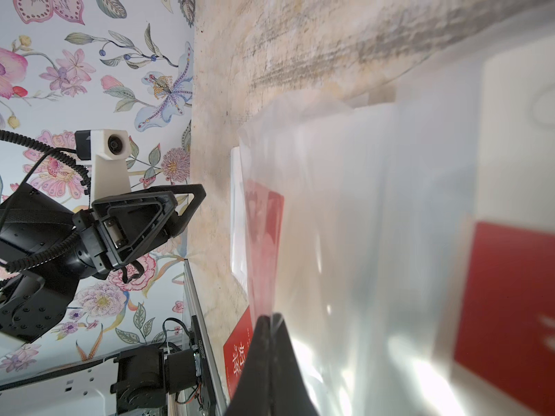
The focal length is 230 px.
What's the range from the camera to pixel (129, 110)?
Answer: Pixel (129, 110) sits about 55.1 centimeters away.
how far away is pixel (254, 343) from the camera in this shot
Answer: About 7.8 centimeters.
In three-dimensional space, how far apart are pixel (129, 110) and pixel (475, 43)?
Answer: Around 66.5 centimeters, point to point.
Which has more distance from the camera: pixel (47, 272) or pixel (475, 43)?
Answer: Pixel (47, 272) is the farther one.
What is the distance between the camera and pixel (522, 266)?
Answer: It's roughly 6.4 centimeters from the lens.
